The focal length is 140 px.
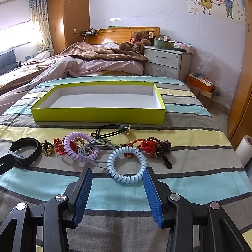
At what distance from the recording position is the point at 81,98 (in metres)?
0.341

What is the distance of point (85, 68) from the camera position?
958 mm

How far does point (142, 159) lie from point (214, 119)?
0.226 metres

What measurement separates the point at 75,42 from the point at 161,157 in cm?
261.6

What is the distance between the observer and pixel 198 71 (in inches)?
53.13

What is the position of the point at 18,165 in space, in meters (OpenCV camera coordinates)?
(-0.172, 0.061, 0.166)

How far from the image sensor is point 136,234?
0.105 meters

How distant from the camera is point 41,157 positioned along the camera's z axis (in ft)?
0.610

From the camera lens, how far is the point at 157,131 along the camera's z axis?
0.802ft

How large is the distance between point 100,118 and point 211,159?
0.684ft

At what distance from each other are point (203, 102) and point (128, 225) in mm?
1546

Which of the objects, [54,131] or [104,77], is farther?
[104,77]

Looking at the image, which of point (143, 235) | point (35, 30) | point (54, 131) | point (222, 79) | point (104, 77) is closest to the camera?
point (143, 235)

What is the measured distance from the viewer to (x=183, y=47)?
1.195 metres

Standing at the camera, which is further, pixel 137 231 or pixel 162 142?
pixel 162 142

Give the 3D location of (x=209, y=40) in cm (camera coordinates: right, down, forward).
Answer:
(94.9, -98.2, 112.6)

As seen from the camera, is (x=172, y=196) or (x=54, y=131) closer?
(x=172, y=196)

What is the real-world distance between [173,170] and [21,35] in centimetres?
326.7

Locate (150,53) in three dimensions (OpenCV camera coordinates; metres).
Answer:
(0.251, -0.721, 1.229)

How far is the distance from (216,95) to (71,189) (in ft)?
5.744

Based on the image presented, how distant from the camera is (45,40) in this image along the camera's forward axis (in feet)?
6.784

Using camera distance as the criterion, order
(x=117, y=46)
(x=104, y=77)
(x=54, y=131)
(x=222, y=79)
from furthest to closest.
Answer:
(x=117, y=46) → (x=222, y=79) → (x=104, y=77) → (x=54, y=131)

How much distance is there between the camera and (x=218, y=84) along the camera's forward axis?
1.292 metres
